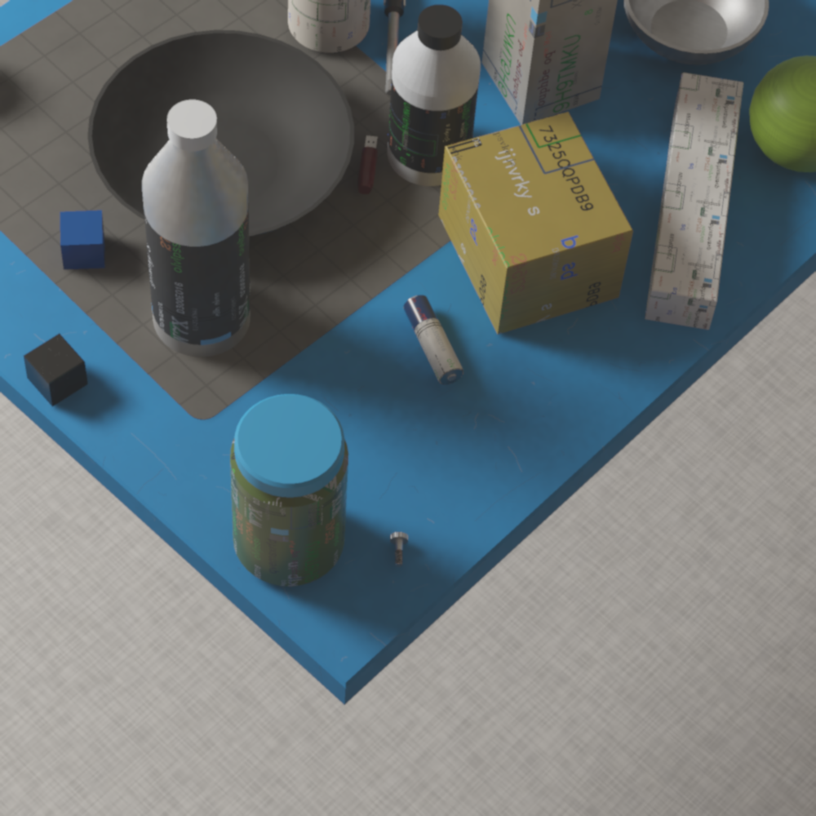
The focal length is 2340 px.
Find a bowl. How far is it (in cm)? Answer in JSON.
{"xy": [253, 109], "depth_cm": 170.6}
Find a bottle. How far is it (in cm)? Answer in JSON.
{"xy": [197, 237], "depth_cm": 147.9}
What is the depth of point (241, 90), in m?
1.708
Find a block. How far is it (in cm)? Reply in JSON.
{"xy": [55, 370], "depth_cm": 155.1}
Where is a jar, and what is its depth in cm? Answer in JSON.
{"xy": [289, 490], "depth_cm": 140.1}
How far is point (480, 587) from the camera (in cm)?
255.7
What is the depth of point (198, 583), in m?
2.543
